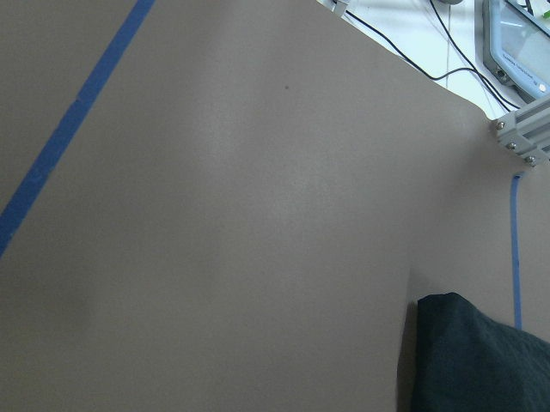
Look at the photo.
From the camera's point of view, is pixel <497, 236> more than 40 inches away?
no

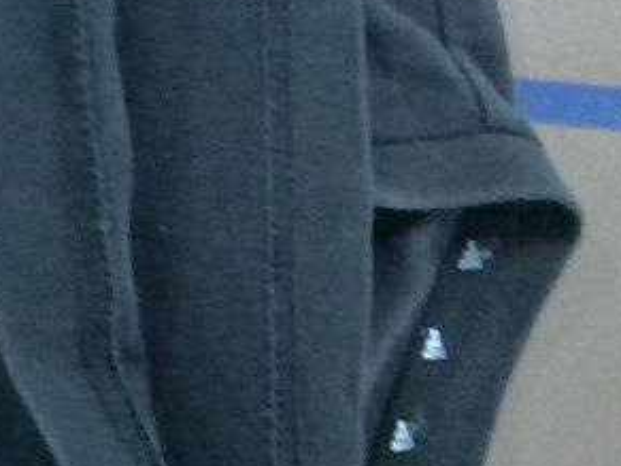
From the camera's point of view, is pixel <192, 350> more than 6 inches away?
yes

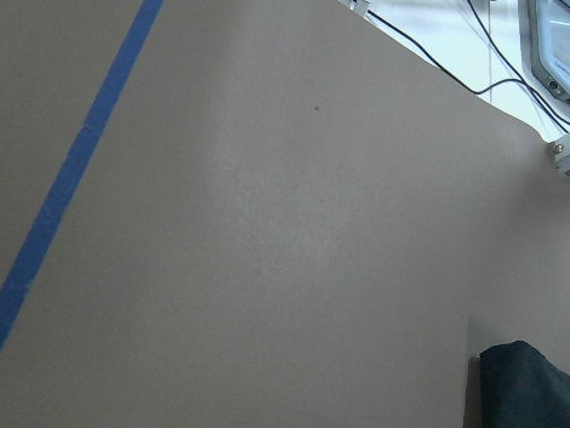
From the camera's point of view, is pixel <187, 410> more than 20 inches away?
no

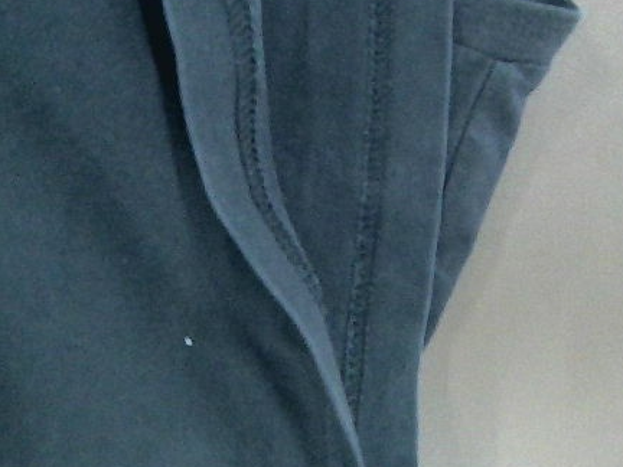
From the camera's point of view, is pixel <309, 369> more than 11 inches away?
no

